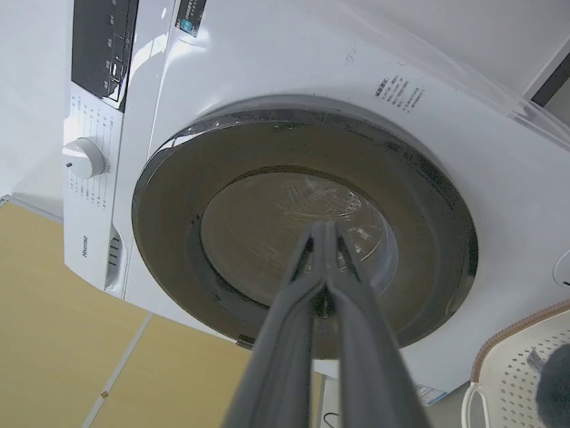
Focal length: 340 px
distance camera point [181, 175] 43.0 centimeters from the camera.
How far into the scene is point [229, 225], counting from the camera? Estimated at 54.3 centimeters.
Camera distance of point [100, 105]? 44.6 centimeters.
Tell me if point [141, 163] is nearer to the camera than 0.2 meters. No
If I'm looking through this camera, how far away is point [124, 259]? About 59.9 centimeters.
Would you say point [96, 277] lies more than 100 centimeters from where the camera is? No
